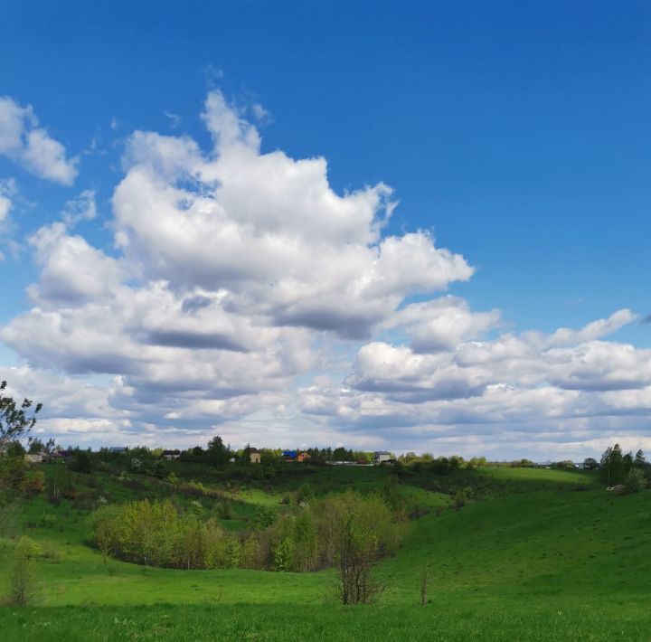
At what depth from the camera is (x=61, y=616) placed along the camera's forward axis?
102ft

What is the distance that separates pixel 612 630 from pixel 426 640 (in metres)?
9.22

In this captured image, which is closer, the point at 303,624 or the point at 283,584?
the point at 303,624

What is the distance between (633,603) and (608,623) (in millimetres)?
18640

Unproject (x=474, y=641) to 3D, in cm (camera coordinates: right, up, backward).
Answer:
(505, -1087, -1902)

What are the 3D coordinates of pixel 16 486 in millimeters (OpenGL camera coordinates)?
(-32050, -17222, -58188)

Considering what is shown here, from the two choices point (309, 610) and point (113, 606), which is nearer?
point (309, 610)

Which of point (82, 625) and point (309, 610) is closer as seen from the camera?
point (82, 625)

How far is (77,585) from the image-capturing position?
74062mm

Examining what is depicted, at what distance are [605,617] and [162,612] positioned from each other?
23.8m

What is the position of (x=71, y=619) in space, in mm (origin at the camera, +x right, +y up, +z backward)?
(-12746, -15018, -28172)

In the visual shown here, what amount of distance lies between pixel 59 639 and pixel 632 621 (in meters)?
25.6

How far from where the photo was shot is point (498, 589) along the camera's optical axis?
206 ft

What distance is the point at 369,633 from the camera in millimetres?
20609

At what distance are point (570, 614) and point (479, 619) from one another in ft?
22.5

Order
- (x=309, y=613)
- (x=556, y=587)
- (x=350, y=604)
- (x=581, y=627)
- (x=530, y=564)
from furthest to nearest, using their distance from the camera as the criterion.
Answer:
(x=530, y=564), (x=556, y=587), (x=350, y=604), (x=309, y=613), (x=581, y=627)

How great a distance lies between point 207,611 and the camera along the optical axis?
31656 millimetres

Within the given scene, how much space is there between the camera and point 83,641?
19.1m

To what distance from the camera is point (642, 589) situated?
50.6 metres

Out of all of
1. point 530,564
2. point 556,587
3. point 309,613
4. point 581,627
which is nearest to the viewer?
point 581,627

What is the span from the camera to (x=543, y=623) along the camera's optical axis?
83.6ft

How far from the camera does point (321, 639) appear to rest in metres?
18.8

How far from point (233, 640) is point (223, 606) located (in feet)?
60.7
